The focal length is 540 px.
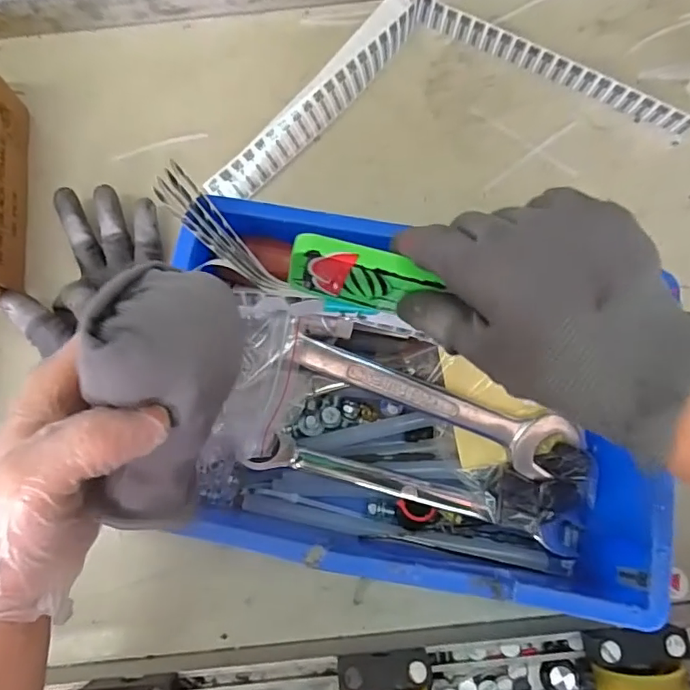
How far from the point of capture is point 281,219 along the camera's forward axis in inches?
12.99

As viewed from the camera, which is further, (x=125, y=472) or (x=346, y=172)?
(x=346, y=172)

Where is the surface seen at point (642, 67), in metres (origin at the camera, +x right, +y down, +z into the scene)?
(0.245, -0.229, 0.462)

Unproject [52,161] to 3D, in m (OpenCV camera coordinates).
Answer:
(-0.236, -0.148, 0.423)

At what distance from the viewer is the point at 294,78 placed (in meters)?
0.471

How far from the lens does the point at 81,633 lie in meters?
0.342

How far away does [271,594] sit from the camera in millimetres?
354

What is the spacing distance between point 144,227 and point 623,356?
0.329 m

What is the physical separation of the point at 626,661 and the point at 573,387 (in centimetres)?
19.5

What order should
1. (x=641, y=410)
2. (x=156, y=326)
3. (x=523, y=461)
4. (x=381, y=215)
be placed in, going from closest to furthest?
1. (x=156, y=326)
2. (x=641, y=410)
3. (x=523, y=461)
4. (x=381, y=215)

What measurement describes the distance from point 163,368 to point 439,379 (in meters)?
0.218

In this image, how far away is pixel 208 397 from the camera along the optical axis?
199 millimetres

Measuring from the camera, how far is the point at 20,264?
1.287 feet

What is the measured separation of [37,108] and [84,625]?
40.5 cm

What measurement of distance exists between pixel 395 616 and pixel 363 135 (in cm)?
36.1

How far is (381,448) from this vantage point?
36.8cm

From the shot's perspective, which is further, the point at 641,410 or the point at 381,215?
the point at 381,215

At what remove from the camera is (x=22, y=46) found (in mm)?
456

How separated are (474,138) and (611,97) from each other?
0.111 m

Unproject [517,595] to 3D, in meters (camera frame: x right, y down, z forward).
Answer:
(0.087, 0.128, 0.278)

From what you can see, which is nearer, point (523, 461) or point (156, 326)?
point (156, 326)

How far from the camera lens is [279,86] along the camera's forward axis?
467mm

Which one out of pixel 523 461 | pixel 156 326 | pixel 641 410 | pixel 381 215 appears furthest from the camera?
pixel 381 215
